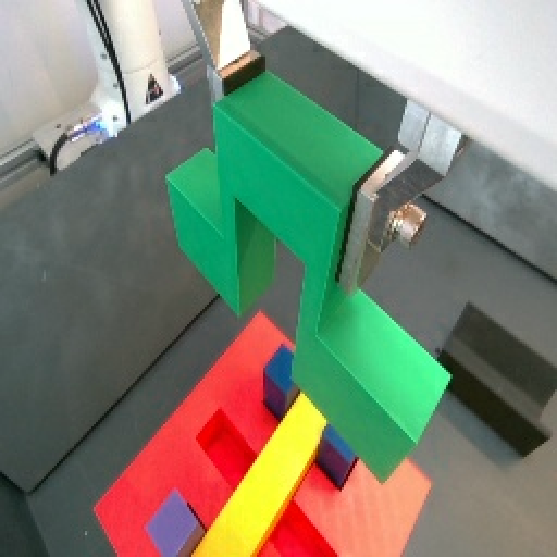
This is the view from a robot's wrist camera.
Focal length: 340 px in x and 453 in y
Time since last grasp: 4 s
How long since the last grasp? The last grasp was 4 s ago.
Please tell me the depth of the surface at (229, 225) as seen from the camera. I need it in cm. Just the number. 17.5
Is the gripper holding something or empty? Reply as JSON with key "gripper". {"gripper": "holding something"}
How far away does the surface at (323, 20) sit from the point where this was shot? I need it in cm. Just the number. 7.8
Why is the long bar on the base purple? The long bar on the base is yellow, not purple.
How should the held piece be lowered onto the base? Slowly, aligned with the blocks below
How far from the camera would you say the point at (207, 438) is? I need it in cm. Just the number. 37.5
